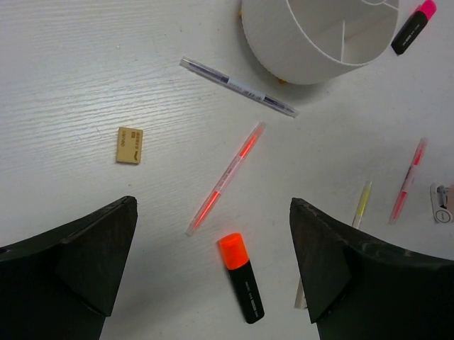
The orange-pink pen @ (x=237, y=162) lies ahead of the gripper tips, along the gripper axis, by 12.7 centimetres.
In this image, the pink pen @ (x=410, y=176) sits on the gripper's right.
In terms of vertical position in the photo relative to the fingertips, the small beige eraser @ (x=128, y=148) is further up.
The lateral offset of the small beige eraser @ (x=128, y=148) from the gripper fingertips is 8.3 centimetres to the left.
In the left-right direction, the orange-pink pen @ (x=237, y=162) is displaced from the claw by 2.2 centimetres to the right.
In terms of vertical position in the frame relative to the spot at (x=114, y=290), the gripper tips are further up.
